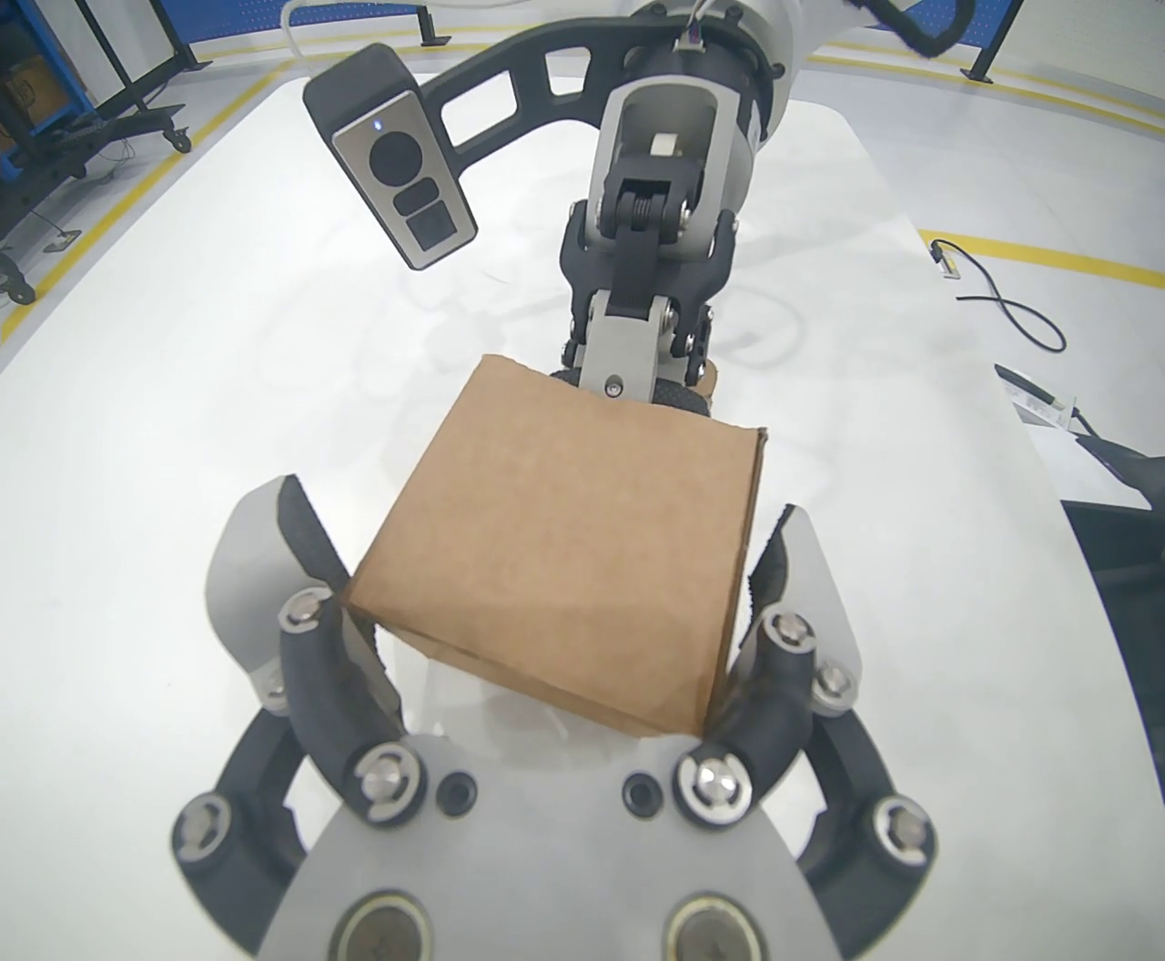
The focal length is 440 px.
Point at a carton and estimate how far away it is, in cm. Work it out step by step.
Position in the image: (565, 545)
Edge pixels: (412, 474), (736, 598)
Apparent span = √((736 − 412)² + (598 − 474)²) = 347 px
Real span ≈ 7.9 cm
Distance = focal length × real span ÷ apparent span = 440 × 7.9 ÷ 347 = 10.0 cm
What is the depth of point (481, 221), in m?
0.301
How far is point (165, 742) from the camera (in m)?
0.144
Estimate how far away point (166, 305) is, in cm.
26.0
